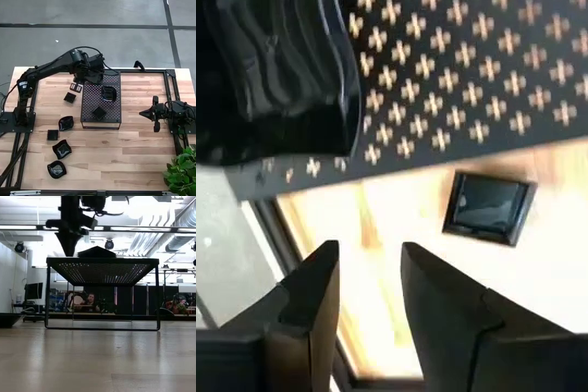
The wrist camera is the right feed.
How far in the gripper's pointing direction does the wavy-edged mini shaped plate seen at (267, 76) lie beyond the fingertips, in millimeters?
82
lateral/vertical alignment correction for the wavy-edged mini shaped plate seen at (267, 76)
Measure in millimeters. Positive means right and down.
-47, -53
